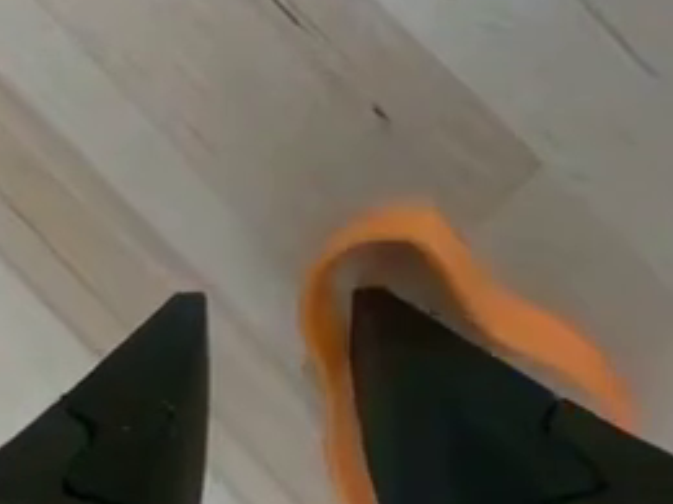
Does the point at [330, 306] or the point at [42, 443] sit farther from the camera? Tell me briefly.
The point at [330, 306] is further.
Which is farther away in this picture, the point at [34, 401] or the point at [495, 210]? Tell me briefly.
It would be the point at [34, 401].
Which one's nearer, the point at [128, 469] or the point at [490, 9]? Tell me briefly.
the point at [128, 469]
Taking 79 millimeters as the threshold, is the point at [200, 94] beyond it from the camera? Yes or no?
yes
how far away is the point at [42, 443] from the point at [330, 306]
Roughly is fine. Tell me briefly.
About 49 millimeters.
